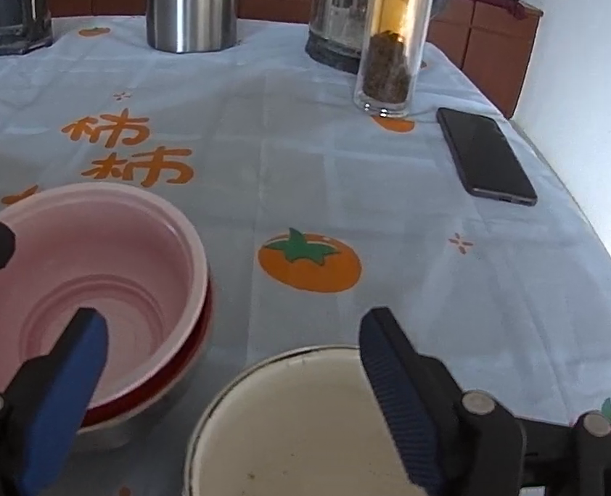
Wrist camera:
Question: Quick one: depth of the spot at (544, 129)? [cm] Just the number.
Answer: 203.6

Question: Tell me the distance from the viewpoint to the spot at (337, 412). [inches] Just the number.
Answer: 7.0

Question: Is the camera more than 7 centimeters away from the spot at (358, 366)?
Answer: yes

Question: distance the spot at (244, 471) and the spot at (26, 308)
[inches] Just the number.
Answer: 5.0

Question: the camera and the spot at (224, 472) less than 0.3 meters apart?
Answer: yes

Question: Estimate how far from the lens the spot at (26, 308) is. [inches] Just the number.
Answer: 7.2

